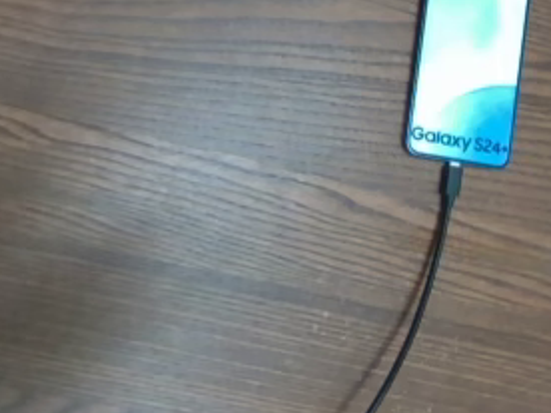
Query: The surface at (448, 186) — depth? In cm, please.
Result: 44.0
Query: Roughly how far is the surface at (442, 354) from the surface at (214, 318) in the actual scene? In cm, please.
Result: 15.8
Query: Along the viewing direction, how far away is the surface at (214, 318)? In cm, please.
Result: 40.5
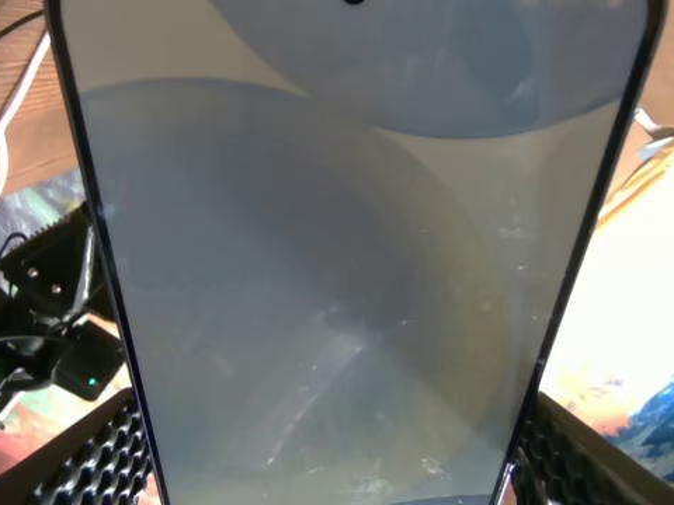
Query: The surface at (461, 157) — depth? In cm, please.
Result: 6.2
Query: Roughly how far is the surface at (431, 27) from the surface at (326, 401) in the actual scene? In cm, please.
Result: 6.0
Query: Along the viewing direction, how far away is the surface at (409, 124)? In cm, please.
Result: 5.9
